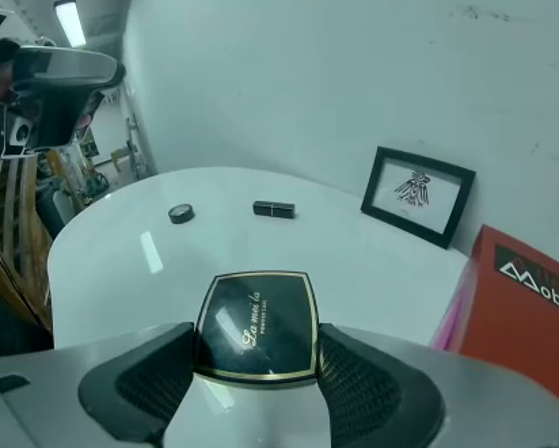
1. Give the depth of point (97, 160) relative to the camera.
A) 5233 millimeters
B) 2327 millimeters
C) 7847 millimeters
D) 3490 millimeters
D)
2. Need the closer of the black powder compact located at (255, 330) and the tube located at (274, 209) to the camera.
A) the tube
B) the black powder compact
B)
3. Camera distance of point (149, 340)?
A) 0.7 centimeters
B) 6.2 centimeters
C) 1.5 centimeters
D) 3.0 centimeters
B)
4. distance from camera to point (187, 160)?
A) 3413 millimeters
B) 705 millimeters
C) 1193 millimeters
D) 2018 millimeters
C)
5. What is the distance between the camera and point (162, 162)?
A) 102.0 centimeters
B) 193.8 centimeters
B)
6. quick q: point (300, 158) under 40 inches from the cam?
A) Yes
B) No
A)
